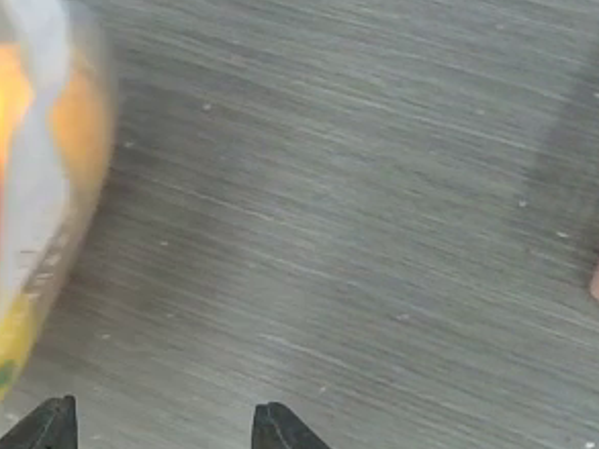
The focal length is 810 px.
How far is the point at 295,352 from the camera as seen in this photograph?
370 millimetres

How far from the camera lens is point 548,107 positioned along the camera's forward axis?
38.4 centimetres

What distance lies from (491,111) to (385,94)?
4.8cm

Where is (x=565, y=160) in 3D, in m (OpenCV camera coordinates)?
(0.114, -0.027, 0.378)

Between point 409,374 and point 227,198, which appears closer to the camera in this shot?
point 409,374

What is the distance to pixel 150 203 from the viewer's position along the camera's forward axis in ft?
1.283

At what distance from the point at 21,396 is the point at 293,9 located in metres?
0.231

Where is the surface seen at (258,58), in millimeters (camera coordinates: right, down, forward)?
(-21, -80, 402)

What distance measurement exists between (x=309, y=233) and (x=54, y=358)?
0.451ft

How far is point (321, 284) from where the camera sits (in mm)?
375

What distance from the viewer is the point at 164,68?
405 mm

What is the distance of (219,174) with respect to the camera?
39.1cm

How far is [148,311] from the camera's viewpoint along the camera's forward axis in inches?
14.94

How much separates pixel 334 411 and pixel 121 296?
0.377 ft

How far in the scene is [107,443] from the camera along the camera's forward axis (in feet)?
1.204

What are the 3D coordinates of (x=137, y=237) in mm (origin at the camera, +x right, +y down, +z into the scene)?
(-79, 6, 388)

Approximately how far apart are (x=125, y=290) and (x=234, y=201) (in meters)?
0.068

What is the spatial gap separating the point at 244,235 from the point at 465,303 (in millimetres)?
104

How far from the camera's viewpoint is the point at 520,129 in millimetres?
383
